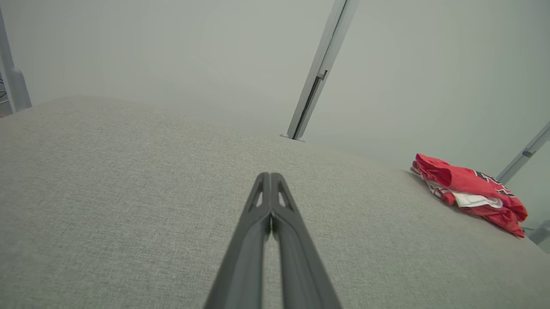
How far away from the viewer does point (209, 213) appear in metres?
0.230

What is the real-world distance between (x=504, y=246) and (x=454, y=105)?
61.1 cm

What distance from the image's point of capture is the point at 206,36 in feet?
2.081

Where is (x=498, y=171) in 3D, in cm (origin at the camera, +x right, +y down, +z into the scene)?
(102.6, 3.7, 92.2)

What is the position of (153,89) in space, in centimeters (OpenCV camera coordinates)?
(-41.9, -25.5, 70.5)

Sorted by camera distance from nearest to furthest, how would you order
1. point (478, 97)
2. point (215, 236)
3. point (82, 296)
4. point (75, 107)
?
point (82, 296), point (215, 236), point (75, 107), point (478, 97)

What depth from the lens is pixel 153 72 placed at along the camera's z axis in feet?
2.217

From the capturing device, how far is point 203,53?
2.163 feet

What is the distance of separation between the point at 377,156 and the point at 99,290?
944 mm

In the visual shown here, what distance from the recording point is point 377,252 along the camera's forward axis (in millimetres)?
256

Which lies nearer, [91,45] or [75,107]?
[75,107]

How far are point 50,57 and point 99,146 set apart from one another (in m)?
0.675

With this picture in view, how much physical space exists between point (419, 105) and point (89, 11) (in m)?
1.124

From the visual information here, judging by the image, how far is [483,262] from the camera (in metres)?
0.304

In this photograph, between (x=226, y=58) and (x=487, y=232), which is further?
(x=226, y=58)

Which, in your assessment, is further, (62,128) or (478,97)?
(478,97)

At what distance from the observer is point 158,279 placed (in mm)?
167

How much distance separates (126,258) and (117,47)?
73.1 cm

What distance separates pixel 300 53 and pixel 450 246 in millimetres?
643

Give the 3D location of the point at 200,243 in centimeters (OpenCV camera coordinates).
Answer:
(-7.2, 7.7, 20.0)

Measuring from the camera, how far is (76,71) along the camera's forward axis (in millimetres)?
648

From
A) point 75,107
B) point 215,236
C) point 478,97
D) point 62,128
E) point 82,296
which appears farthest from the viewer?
point 478,97

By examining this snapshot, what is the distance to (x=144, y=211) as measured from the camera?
0.209 meters
